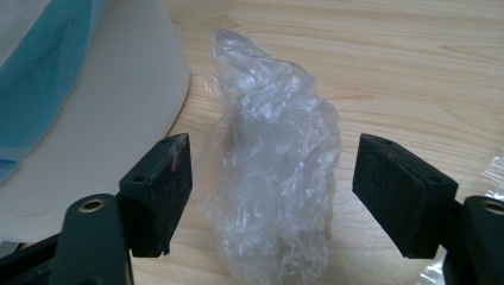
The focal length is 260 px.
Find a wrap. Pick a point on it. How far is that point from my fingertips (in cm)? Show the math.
Where the fingertips would meet: pixel (271, 157), depth ≈ 11.2 cm
Wrap: pixel (273, 178), depth ≈ 13.9 cm
Ahead = object depth − fingertip depth = 13.9 − 11.2 = 2.7 cm
Right of the fingertips ≈ 0.3 cm
Down from the fingertips ≈ 1.3 cm
Total distance = √(ahead² + right² + down²) = √(2.7² + 0.3² + 1.3²) = 3.0 cm
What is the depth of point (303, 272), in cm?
10.8
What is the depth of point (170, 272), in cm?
13.9
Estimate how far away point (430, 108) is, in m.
0.167
